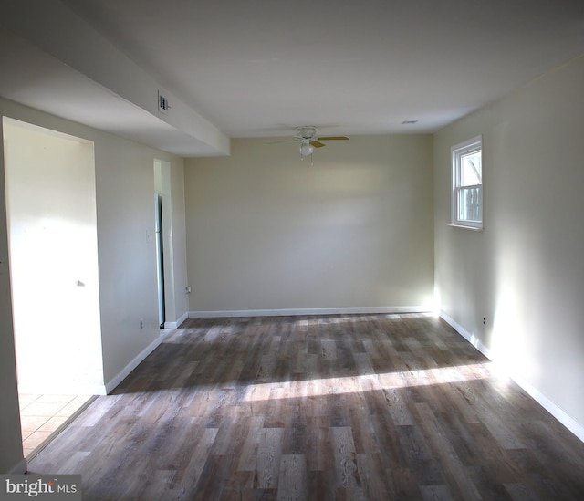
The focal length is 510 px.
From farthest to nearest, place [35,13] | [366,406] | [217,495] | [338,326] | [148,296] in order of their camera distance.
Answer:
[338,326] > [148,296] > [366,406] > [217,495] > [35,13]

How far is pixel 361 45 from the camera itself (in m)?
2.80

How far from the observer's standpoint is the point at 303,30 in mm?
2547

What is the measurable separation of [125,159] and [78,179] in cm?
70

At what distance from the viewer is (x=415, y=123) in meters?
5.80

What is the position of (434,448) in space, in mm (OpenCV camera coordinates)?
(887, 1229, 3195)

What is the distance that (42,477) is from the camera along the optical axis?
9.62 ft

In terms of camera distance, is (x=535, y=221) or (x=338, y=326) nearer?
(x=535, y=221)

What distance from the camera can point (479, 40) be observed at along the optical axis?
277 cm

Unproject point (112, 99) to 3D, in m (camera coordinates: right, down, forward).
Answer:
(-1.03, -0.87, 2.96)

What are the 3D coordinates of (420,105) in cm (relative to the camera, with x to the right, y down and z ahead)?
(117, -132, 468)

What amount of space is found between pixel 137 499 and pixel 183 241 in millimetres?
4481

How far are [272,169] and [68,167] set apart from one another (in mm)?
3242

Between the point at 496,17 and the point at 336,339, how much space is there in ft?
13.0

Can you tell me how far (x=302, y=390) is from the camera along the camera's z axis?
14.0 feet

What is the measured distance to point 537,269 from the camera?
3.88 meters

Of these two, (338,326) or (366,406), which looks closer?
(366,406)

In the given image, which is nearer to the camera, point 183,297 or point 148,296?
point 148,296

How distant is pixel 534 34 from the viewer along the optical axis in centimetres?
270

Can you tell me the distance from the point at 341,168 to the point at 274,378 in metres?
3.29

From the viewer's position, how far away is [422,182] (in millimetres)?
6844

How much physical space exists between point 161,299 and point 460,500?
182 inches

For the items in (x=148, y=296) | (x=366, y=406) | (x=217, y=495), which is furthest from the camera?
(x=148, y=296)
